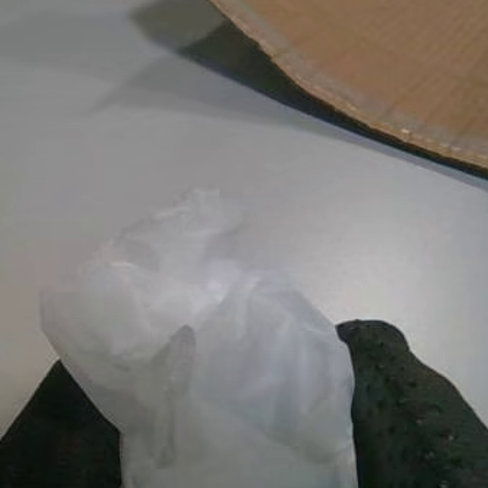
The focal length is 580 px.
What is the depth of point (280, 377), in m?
0.068
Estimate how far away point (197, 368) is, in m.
0.066
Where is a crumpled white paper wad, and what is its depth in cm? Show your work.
Location: (210, 423)
Opposite edges: (121, 477), (350, 405)
Size in the image = sqrt((350 - 121)**2 + (477 - 405)**2) = 240 px
Real size ~ 2.9 cm
Depth = focal length * real size / size in the image = 580 * 2.9 / 240 = 7.0 cm
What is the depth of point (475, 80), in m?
0.205
